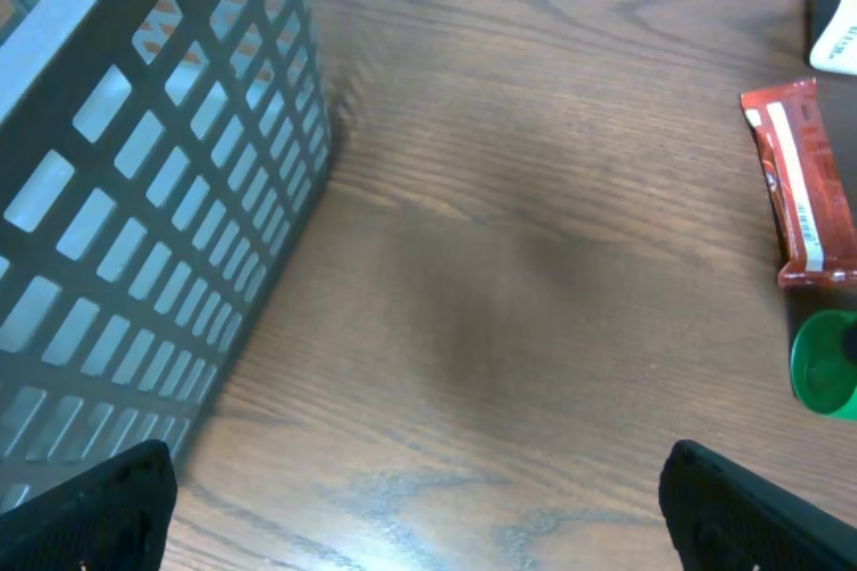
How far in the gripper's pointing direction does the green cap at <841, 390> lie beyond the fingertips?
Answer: Roughly 166mm.
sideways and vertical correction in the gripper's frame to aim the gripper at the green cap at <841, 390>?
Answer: Right by 246mm, down by 110mm.
